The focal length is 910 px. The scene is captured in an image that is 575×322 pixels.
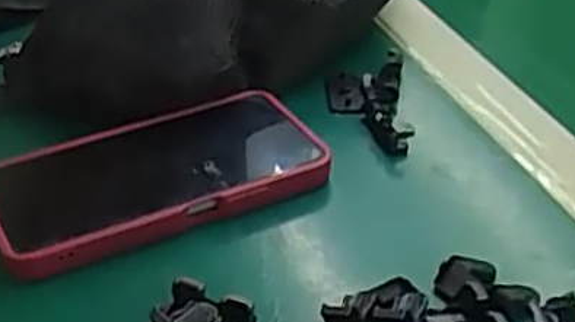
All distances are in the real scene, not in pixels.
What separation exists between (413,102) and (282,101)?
0.252ft

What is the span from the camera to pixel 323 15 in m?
0.52

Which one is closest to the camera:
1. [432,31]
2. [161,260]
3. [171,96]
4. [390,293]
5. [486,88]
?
[390,293]

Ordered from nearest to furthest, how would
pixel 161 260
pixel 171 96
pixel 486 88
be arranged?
1. pixel 161 260
2. pixel 171 96
3. pixel 486 88

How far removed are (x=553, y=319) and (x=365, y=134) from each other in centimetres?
18.2

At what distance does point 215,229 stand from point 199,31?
0.12 m

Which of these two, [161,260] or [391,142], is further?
[391,142]

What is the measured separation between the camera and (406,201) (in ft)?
1.54

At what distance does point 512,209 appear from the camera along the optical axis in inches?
17.72

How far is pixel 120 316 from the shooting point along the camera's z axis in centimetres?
38.6

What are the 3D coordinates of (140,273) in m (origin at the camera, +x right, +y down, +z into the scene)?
(-0.067, 0.051, 0.411)

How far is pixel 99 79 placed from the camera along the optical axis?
50.1cm

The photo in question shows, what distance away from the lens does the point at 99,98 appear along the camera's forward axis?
0.50m

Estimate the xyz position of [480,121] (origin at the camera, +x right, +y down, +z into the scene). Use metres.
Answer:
(0.105, -0.022, 0.507)

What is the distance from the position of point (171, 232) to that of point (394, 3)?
25.9 cm

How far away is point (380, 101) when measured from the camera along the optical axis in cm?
51.8

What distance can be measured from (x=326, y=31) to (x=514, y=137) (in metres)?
0.12

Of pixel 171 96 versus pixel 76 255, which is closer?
pixel 76 255

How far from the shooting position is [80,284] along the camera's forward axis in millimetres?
402

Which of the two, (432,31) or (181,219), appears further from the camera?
(432,31)

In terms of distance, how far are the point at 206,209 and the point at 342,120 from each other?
116mm

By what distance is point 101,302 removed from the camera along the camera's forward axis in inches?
15.51

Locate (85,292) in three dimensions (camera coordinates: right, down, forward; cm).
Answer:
(-8.9, 5.8, 39.9)
